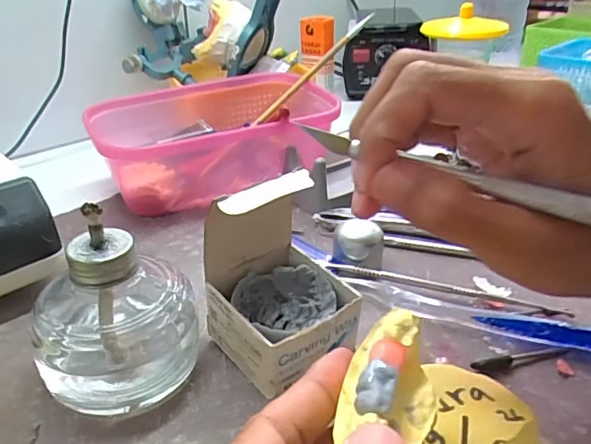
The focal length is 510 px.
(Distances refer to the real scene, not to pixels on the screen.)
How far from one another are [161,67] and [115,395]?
37.6 cm

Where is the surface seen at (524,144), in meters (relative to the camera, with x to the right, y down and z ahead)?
(0.076, -0.026, 0.174)

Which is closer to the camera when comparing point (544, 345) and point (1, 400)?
point (1, 400)

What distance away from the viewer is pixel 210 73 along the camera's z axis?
56.1 centimetres

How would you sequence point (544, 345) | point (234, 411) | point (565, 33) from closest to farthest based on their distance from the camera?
point (234, 411) → point (544, 345) → point (565, 33)

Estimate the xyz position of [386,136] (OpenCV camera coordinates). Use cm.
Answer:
(3.1, -2.9, 17.5)

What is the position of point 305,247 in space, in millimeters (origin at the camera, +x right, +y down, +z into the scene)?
(6, 16, 321)

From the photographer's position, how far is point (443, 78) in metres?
0.168

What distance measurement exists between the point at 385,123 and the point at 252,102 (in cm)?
32.3

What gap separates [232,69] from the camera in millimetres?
493

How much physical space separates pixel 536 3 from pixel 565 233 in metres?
0.893

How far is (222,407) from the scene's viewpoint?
223 mm

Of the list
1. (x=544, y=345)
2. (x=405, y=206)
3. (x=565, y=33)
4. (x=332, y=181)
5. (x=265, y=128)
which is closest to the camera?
(x=405, y=206)

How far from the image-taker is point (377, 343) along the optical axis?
6.07 inches

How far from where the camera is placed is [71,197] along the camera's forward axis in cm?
44.6

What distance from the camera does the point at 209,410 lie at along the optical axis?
0.222m

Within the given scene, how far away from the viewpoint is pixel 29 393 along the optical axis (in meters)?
0.229

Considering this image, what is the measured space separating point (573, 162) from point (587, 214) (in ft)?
0.058

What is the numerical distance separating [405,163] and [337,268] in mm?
133

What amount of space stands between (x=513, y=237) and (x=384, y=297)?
0.118 m

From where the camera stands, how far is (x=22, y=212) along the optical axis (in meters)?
0.268
